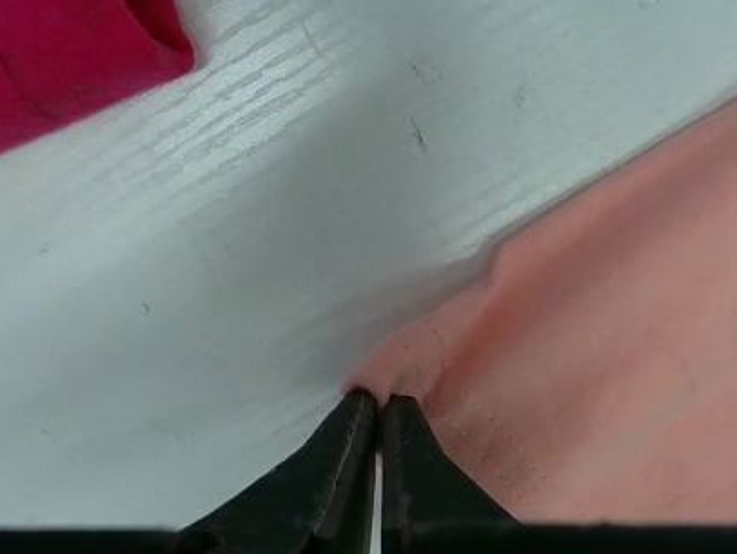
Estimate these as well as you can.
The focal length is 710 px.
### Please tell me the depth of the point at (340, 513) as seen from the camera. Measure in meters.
I'd estimate 0.083 meters.

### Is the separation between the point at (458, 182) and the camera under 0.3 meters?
Yes.

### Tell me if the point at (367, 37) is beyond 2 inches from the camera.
Yes.

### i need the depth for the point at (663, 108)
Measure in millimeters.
Estimated at 139 millimeters.

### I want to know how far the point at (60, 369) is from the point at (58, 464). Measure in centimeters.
About 2.5 centimeters.

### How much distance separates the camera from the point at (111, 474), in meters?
I'd estimate 0.170 meters.

